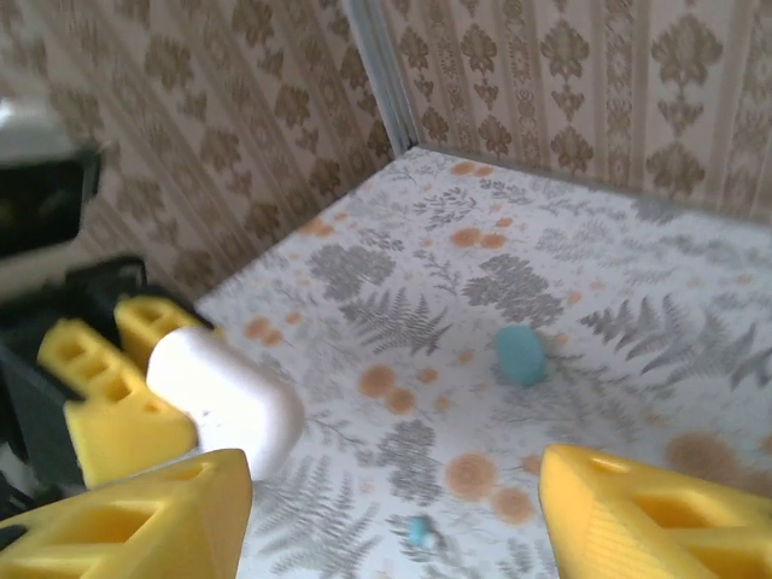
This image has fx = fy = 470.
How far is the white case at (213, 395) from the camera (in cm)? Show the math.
Physical size ~ 5.8 cm
Edge pixels: (152, 354), (291, 449)
Size in the image = sqrt((291 - 152)**2 + (449 - 354)**2) = 168 px
Depth = focal length * physical size / size in the image = 470 * 5.8 / 168 = 16.2 cm
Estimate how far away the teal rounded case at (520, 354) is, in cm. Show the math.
Physical size ~ 6.0 cm
Edge pixels: (513, 326), (528, 385)
Size in the image = sqrt((528 - 513)**2 + (385 - 326)**2) = 61 px
Depth = focal length * physical size / size in the image = 470 * 6.0 / 61 = 46.2 cm
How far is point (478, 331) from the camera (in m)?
0.508
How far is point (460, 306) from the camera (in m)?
0.541
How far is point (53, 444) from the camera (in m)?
0.158
